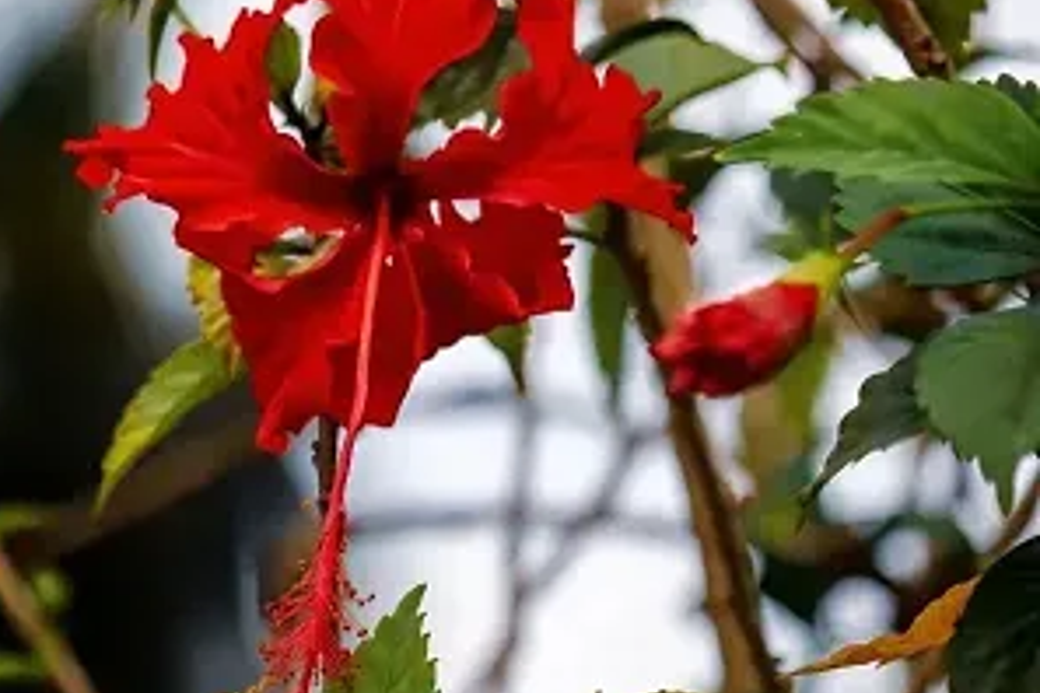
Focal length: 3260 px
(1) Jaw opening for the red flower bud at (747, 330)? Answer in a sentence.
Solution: In reality, the red flower bud at (747, 330) is 1.4 centimetres wide.
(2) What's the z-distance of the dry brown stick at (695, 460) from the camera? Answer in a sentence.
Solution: Seen from the camera, the dry brown stick at (695, 460) lies at a depth of 60.0 centimetres.
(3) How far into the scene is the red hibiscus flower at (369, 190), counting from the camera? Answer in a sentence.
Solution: The estimated depth of the red hibiscus flower at (369, 190) from the camera is 48.7 centimetres.
